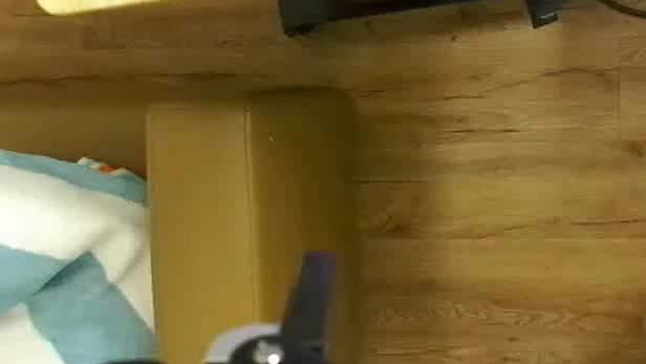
the spot at column 606, row 279 distance to camera:
1.4 m
estimated depth of the spot at column 239, row 98:
0.8 m
the spot at column 470, row 83 camera depth:
1.4 m
the spot at column 469, row 333 depth value:
1.4 m
range offset the spot at column 359, row 285 behind the spot at column 301, row 328:
1.3 m
the spot at column 104, row 155 distance from lens:
1.0 m
